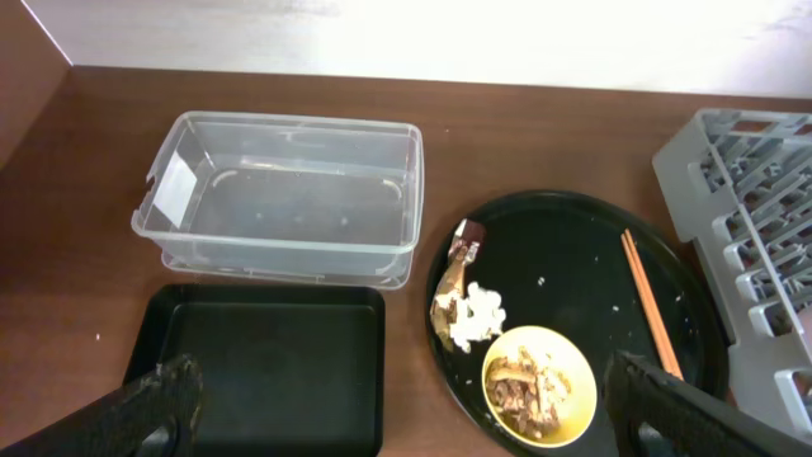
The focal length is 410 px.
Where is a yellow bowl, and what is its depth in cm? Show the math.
Pixel: (542, 342)
Edges: (501, 425), (576, 349)
Size in the image = sqrt((576 - 501)**2 + (425 - 349)**2) = 107 px
Actual size ~ 11.5 cm
Distance from the camera = focal length * actual size / size in the image = 410 * 11.5 / 107 = 44.1 cm
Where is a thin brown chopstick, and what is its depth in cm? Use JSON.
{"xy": [641, 279], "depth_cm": 54.0}
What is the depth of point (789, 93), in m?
0.746
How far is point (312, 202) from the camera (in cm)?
58.4
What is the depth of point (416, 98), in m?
0.709
